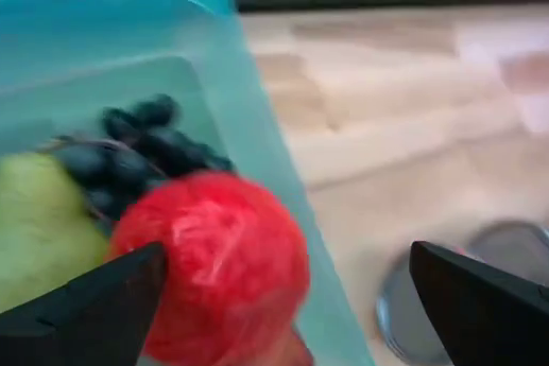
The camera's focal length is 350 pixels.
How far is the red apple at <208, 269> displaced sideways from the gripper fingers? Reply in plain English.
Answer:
In the left-right direction, the red apple at <208, 269> is displaced from the claw by 2.7 cm left.
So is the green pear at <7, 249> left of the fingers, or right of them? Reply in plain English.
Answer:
To bring the tool in line with the green pear at <7, 249>, nudge it left.
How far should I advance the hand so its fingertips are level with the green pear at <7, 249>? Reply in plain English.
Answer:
Along where the gripper points, the separation between its tips and the green pear at <7, 249> is 2.8 cm.
